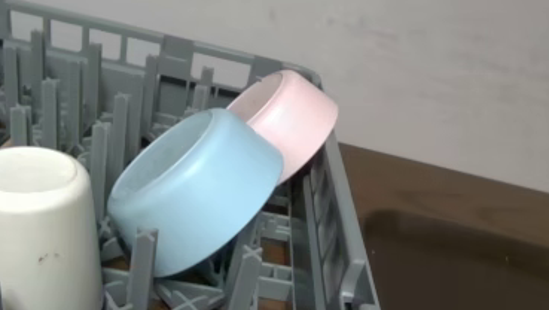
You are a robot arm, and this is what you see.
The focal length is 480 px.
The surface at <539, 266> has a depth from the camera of 463mm.
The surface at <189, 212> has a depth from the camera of 267mm.
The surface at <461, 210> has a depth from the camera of 529mm.
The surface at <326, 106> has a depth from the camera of 372mm.
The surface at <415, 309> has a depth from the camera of 364mm.
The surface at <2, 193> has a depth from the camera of 215mm.
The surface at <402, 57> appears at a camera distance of 570mm.
